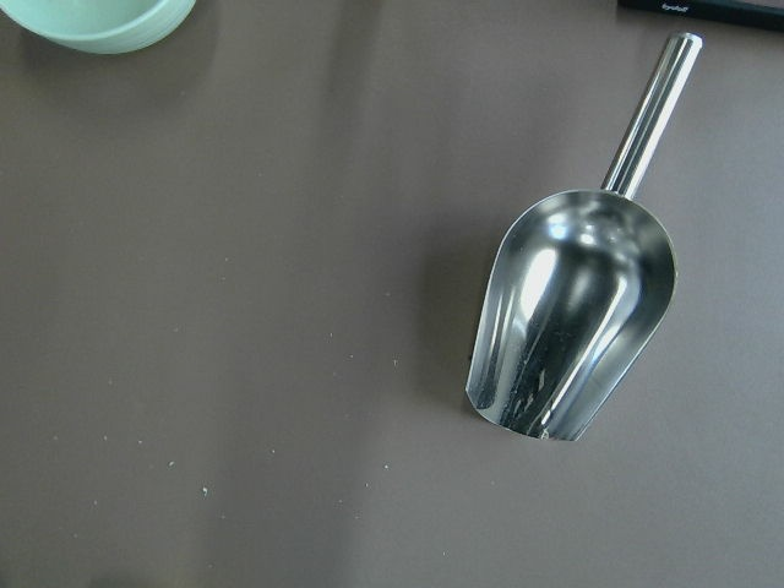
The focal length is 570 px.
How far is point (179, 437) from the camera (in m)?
0.352
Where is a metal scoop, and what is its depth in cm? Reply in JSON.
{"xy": [581, 287], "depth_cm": 32.5}
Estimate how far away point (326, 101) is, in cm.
36.5
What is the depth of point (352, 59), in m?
0.366
